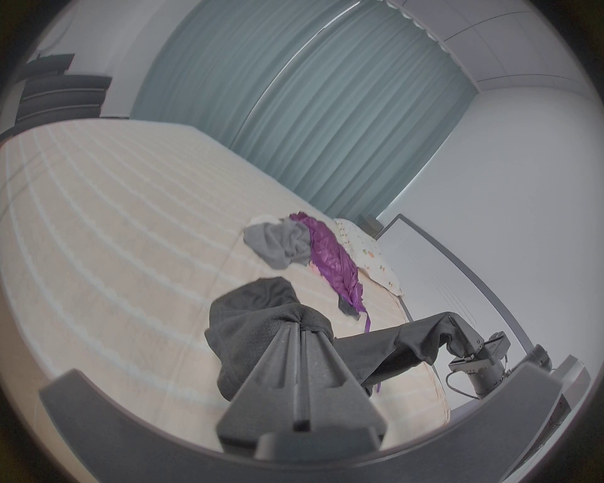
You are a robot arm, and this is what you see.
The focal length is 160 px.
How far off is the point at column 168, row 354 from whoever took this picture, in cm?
Roughly 16 cm from the viewpoint.
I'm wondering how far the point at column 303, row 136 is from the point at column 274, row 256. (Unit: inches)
It comes to 55 in.
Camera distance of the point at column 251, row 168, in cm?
113 cm, roughly.
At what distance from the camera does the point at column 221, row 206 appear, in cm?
The point at column 221, row 206 sits about 51 cm away.
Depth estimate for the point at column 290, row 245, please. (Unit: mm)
Roughly 466 mm from the viewpoint.
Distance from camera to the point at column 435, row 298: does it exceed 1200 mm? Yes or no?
no
